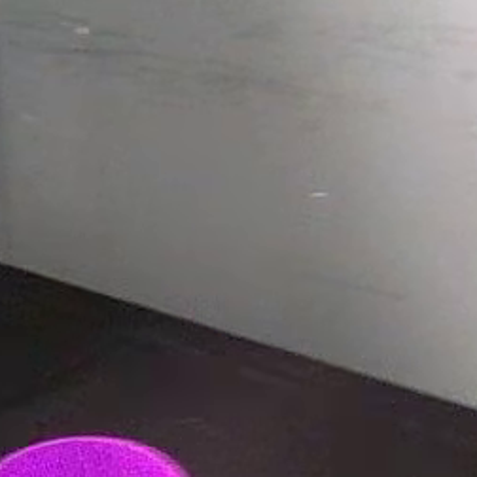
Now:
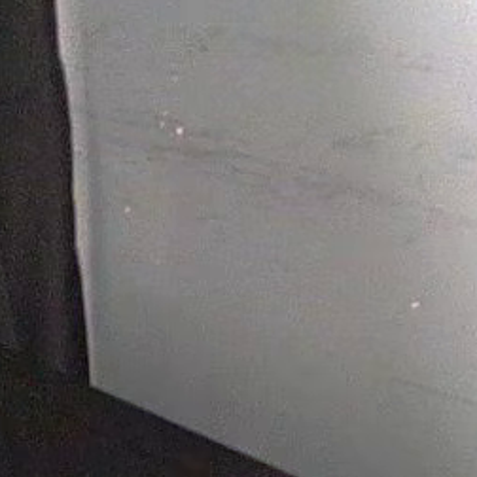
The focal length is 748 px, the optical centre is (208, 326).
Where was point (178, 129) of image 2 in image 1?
[81, 29]
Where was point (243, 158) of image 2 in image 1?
[147, 54]
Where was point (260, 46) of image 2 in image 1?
out of view
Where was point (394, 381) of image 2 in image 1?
[298, 274]
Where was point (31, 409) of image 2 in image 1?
out of view
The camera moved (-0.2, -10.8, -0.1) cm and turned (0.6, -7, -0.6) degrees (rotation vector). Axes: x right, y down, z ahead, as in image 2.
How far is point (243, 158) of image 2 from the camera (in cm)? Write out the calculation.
In image 1: (147, 54)
Lens distortion: small
Without the rotation = (147, 54) rotated by (-0.6, 7, 0.6) degrees = (241, 63)
Disparity in y = 63 - 158 = -95 px
Pixels from centre = 63 - 326 = -263 px
Depth = (focal length × move down - pixels from centre × move ahead) / disparity = (748 × (-10.8) - (-263) × (-0.1)) / (-95) = (-8078.4 - 26.3) / (-95) = -8104.7 / (-95) = 85.3 cm
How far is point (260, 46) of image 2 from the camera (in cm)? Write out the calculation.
In image 1: out of view, so can't triangulate
Depth by eye ≈ 79.0 cm
